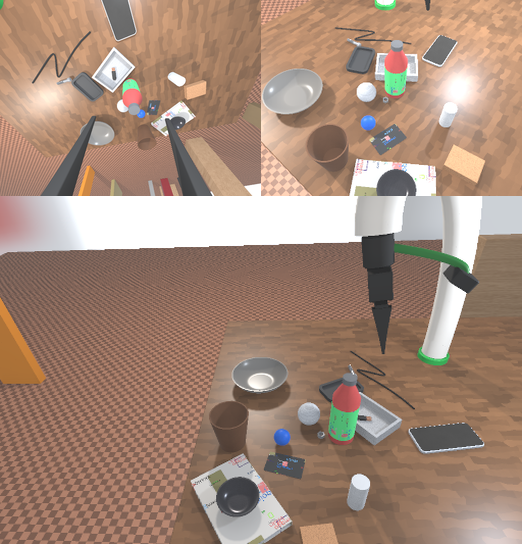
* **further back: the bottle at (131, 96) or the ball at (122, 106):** the ball
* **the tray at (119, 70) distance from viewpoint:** 37.6 centimeters
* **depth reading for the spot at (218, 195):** 122.2 centimeters
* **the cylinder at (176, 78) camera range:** 34.0 centimeters
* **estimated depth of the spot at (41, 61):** 34.6 centimeters
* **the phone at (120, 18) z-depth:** 29.7 centimeters
